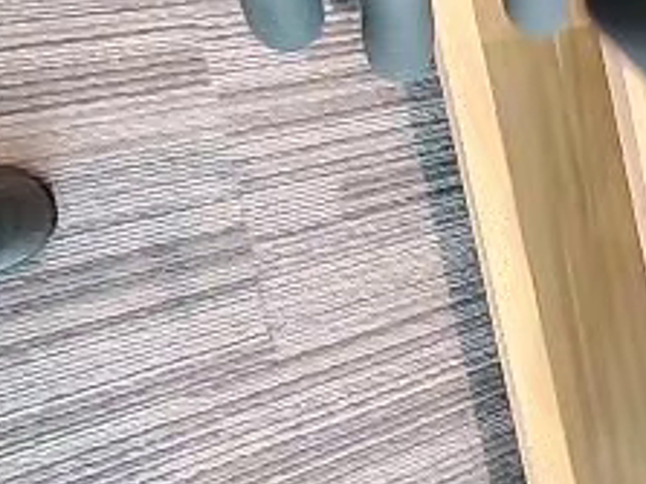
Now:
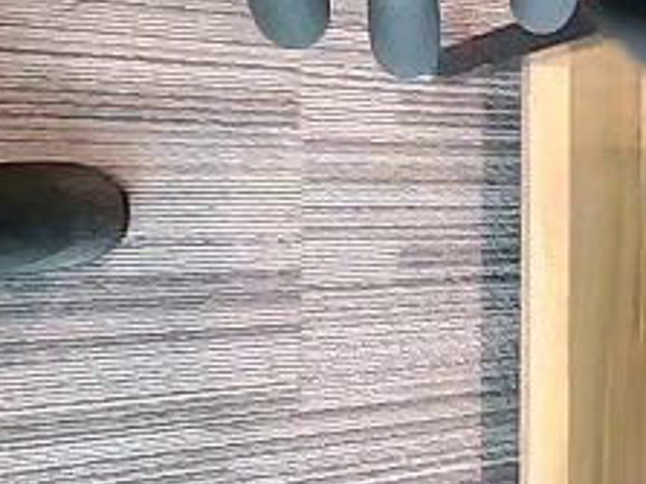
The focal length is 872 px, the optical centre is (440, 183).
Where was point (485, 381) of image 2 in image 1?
[452, 292]
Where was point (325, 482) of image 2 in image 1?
[319, 421]
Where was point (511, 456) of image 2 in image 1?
[492, 357]
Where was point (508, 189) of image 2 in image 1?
[434, 103]
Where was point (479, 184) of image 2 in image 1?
[404, 103]
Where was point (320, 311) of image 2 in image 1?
[274, 260]
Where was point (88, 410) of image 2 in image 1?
[63, 404]
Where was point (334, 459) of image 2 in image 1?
[322, 397]
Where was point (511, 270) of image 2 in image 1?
[454, 182]
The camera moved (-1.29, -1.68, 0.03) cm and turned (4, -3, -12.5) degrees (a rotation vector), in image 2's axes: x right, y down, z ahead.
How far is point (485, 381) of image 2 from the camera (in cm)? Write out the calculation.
Match in image 1: (452, 292)
Lens distortion: small
Corrected for the turn = (452, 292) rotated by (-4, 3, 12.5) degrees = (467, 359)
Disparity in y = 359 - 381 = -22 px
Pixels from centre = 359 - 183 = 176 px
Depth = (focal length * move down - pixels from centre * move ahead) / disparity = (872 * (-1.68) - 176 * 0.03) / (-22) = (-1464.96 - 5.28) / (-22) = -1470.24 / (-22) = 66.8 cm
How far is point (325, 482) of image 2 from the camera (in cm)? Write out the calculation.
Match in image 1: (319, 421)
Lens distortion: small
Corrected for the turn = (319, 421) rotated by (-4, 3, 12.5) degrees = (307, 458)
Disparity in y = 458 - 482 = -24 px
Pixels from centre = 458 - 183 = 275 px
Depth = (focal length * move down - pixels from centre * move ahead) / disparity = (872 * (-1.68) - 275 * 0.03) / (-24) = (-1464.96 - 8.25) / (-24) = -1473.21 / (-24) = 61.4 cm
